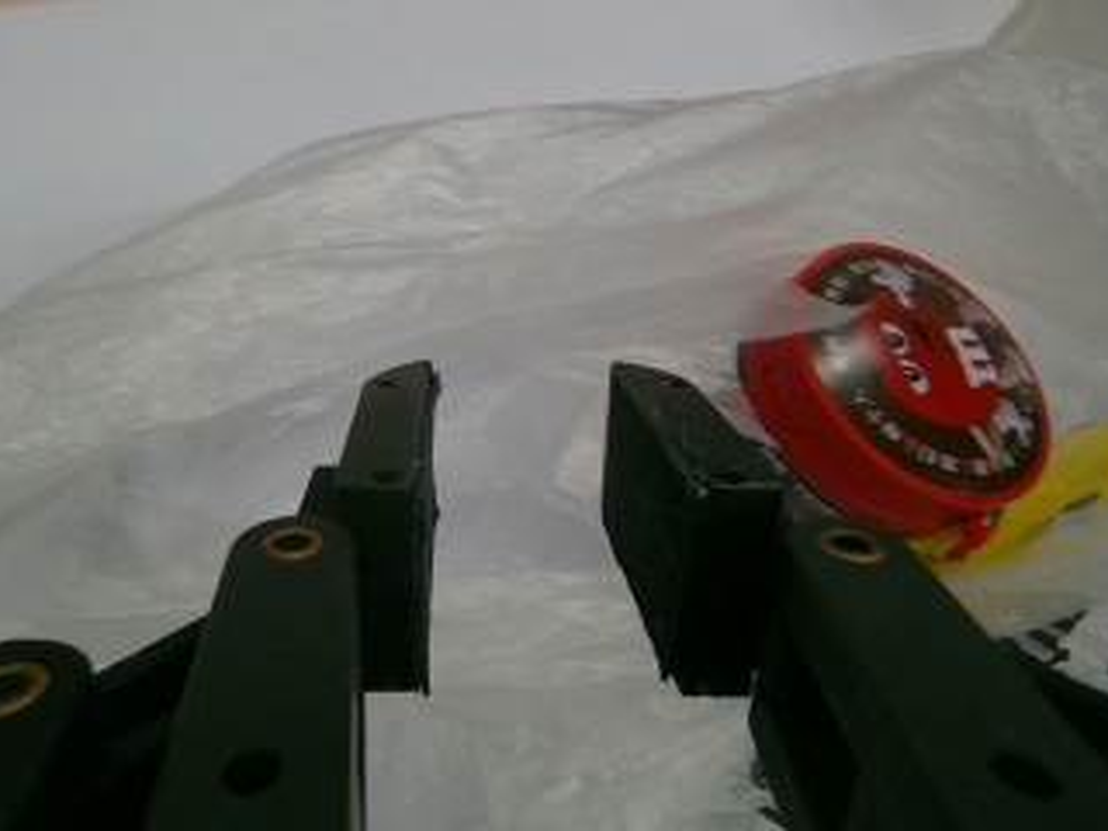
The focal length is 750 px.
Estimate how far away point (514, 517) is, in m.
0.188
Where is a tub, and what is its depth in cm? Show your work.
Pixel: (908, 392)
Edges: (823, 329), (1013, 497)
Apparent size = sqrt((1013 - 823)^2 + (497 - 329)^2) = 254 px
Physical size ≈ 4.9 cm
Distance from the camera = focal length * physical size / apparent size = 750 * 4.9 / 254 = 14.5 cm
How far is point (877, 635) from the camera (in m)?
0.061
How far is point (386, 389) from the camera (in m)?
0.102
